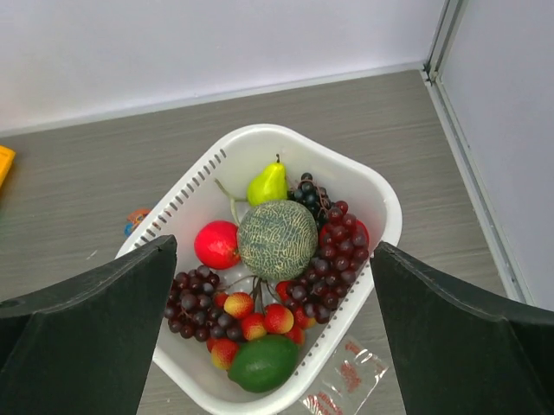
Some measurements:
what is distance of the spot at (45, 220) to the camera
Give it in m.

0.660

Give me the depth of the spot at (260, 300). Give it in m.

0.516

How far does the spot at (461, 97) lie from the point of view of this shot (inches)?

25.3

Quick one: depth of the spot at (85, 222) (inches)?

25.4

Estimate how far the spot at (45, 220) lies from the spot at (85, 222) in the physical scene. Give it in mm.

90

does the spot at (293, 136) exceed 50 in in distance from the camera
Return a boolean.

false

